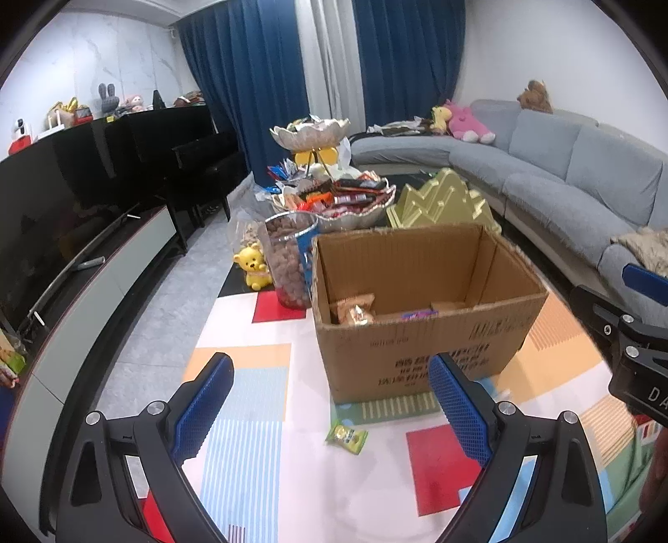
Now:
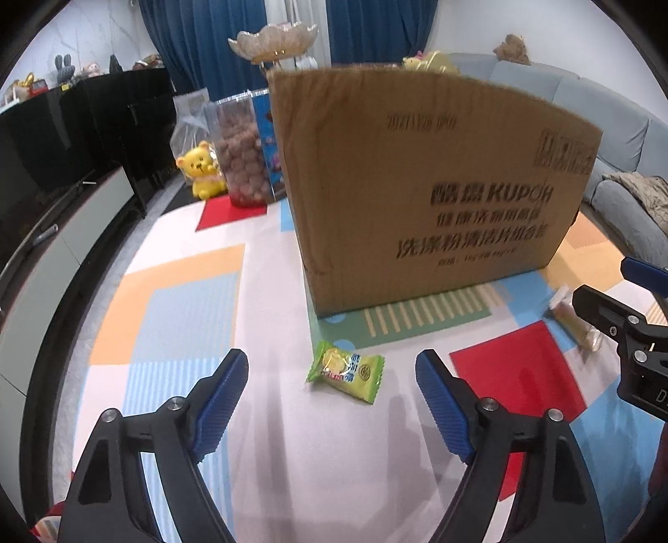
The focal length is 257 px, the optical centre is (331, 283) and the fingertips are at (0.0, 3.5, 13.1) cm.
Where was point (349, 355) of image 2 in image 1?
[349, 430]
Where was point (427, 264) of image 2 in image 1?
[398, 385]
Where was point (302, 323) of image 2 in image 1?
[326, 407]
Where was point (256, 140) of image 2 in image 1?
[299, 266]
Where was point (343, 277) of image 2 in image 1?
[350, 391]
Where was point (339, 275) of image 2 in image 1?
[347, 390]
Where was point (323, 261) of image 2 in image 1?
[339, 386]
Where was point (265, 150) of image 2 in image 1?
[305, 274]
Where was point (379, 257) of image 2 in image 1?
[369, 385]
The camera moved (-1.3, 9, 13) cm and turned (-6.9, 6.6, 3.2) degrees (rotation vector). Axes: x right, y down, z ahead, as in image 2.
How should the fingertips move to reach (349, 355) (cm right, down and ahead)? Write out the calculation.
Same point in image 1: (349, 430)
Lens distortion: too large to triangulate
Depth by eye: about 14.2 cm
Right of the camera: about 1.1 cm
Down from the camera: about 4.1 cm
From the fingertips = (right, down, depth) - fingertips = (1.1, 4.1, 14.2) - (0.0, 3.5, 13.1) = (1.1, 0.6, 1.1) cm
Between the fingers? maybe
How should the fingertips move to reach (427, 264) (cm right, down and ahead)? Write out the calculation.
Same point in image 1: (398, 385)
Lens distortion: too large to triangulate
Depth by eye: about 15.5 cm
Right of the camera: about 6.1 cm
Down from the camera: about -1.3 cm
From the fingertips = (right, down, depth) - fingertips = (6.1, -1.3, 15.5) - (0.0, 3.5, 13.1) = (6.1, -4.8, 2.4) cm
Between the fingers? no
